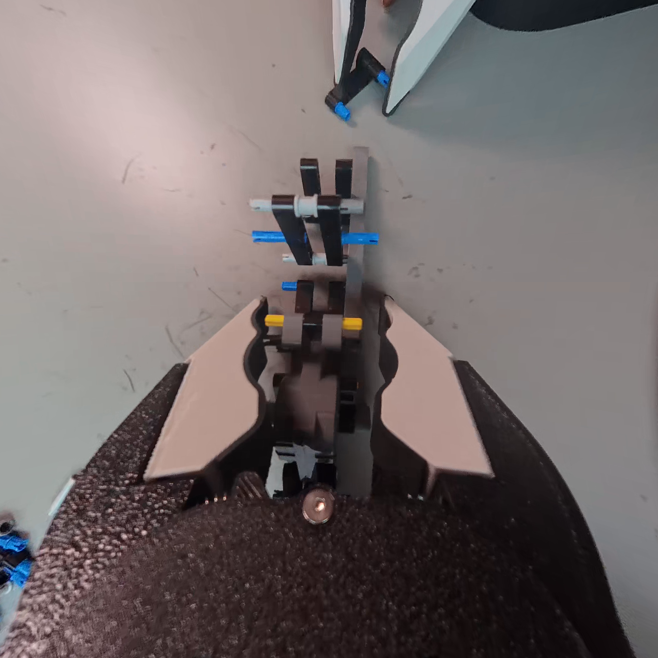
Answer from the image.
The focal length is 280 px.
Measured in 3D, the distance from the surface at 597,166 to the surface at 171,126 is 24.7 cm.
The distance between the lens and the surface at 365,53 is 14.8 cm.
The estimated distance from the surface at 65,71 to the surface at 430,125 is 22.7 cm.
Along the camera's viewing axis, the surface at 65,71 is 17.1 cm out.
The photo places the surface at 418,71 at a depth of 13.9 cm.
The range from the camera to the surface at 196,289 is 16.0 cm.
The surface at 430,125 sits 16.0 cm from the camera.
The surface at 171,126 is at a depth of 16.7 cm.
